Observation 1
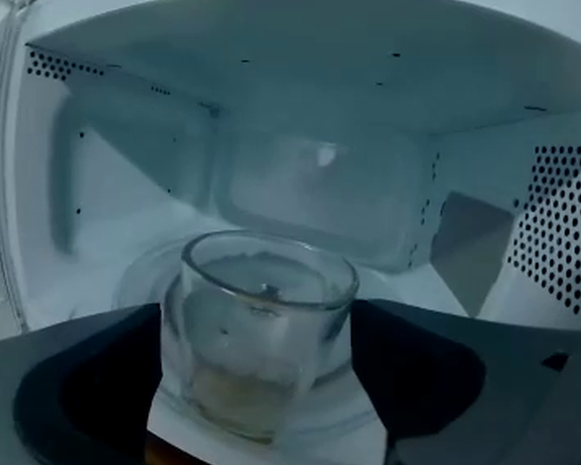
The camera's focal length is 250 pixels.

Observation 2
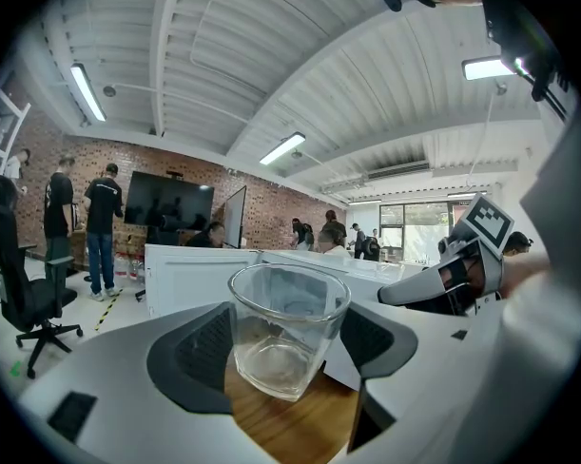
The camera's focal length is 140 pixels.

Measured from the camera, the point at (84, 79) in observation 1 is 115 mm away.
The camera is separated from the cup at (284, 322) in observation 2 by 57 mm.
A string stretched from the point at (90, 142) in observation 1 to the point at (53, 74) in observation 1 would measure 66 mm.
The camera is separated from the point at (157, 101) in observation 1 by 199 mm.
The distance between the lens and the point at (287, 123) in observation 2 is 2158 mm.
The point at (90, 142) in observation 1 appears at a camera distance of 150 mm.
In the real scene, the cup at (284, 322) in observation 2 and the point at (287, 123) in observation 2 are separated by 2869 mm, point to point.
